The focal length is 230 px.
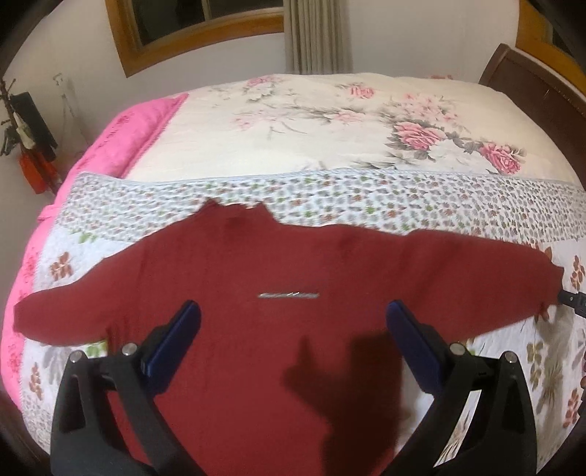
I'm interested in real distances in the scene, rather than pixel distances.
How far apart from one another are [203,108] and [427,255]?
83.3 centimetres

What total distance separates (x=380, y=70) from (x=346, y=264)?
1.55 meters

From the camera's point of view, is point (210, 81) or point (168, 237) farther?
point (210, 81)

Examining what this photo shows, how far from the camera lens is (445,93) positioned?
0.53m

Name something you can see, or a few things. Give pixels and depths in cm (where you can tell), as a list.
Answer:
- dark wooden headboard [541, 98]
- pink cover [124, 143]: 51.8 cm
- window [190, 26]
- floral quilt [366, 197]: 34.3 cm
- dark red knitted sweater [278, 329]: 27.1 cm
- cream rose-print blanket [348, 121]: 51.8 cm

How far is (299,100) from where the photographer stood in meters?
0.61

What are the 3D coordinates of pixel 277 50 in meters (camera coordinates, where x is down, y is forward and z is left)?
(-1.246, 1.077, 0.106)

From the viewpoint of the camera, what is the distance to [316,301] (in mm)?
283

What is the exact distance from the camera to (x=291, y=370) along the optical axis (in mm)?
242

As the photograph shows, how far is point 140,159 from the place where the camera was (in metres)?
0.54

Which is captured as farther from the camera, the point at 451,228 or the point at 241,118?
the point at 241,118

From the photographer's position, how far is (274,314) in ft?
0.93

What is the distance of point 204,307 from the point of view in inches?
11.50

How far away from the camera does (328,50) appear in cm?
102.3

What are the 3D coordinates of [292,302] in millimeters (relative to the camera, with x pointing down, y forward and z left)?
(83, 287, 2)

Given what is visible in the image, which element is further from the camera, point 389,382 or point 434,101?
point 434,101

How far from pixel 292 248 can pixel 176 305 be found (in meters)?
0.20

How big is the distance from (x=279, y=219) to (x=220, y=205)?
0.12 m
